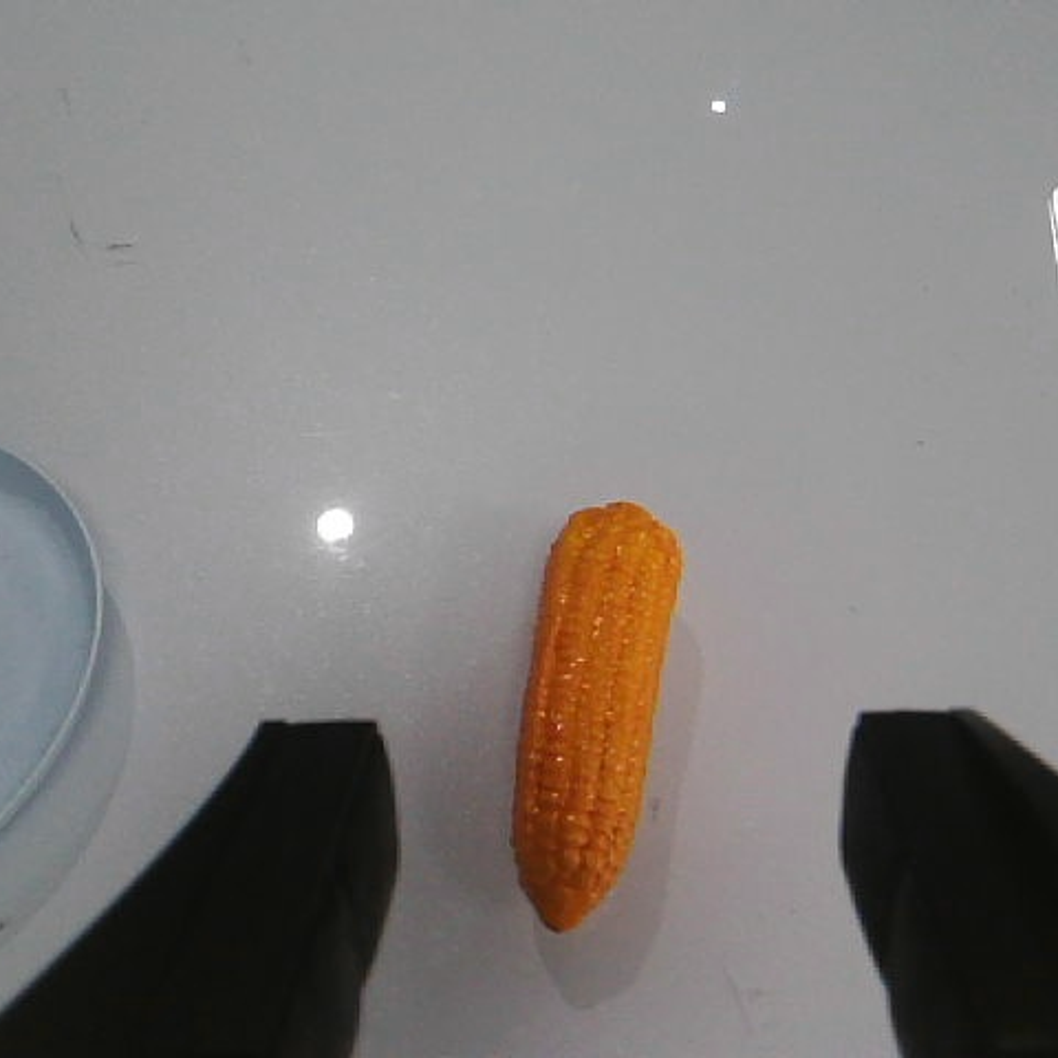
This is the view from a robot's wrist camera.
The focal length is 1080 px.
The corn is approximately 40 millimetres in width.
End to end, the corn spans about 136 millimetres.
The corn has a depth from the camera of 357 millimetres.
